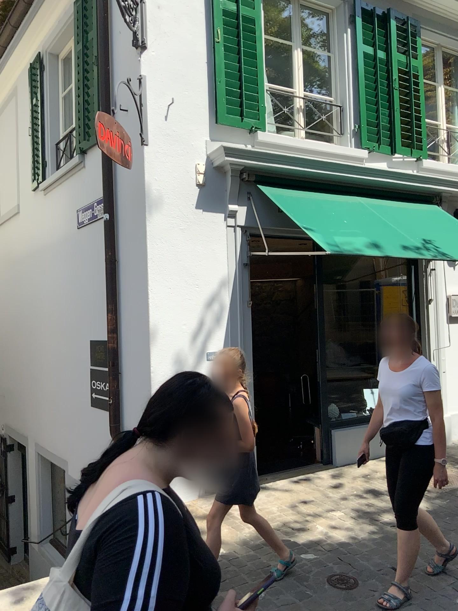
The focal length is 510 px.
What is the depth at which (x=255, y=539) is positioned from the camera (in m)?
3.54

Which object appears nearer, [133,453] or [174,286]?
[133,453]

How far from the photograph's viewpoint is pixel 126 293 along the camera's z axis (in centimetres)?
457

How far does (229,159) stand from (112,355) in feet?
7.00

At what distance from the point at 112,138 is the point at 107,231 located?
843mm

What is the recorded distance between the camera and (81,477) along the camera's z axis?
1.21 m

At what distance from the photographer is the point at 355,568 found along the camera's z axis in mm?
3197

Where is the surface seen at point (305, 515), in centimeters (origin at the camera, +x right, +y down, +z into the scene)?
(59, 166, 398)

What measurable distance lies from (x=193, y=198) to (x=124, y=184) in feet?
2.08

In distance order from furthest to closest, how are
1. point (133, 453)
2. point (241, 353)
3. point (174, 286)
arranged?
1. point (174, 286)
2. point (241, 353)
3. point (133, 453)

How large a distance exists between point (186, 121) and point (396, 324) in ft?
8.98

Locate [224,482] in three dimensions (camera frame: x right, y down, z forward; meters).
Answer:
(-0.03, 1.03, 2.95)

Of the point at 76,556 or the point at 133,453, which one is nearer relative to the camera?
the point at 76,556

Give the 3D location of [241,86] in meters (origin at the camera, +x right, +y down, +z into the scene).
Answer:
(0.10, -2.06, 4.82)

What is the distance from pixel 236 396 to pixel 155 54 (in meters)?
3.24

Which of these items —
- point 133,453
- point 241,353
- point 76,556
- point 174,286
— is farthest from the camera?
point 174,286

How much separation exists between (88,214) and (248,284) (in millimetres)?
1699

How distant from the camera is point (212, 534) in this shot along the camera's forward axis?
3.22 m

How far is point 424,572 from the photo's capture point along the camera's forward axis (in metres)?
3.21

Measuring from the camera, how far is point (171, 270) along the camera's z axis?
447 centimetres

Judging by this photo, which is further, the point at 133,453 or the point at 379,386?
the point at 379,386

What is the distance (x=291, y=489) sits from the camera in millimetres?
4645

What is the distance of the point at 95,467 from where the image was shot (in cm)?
120
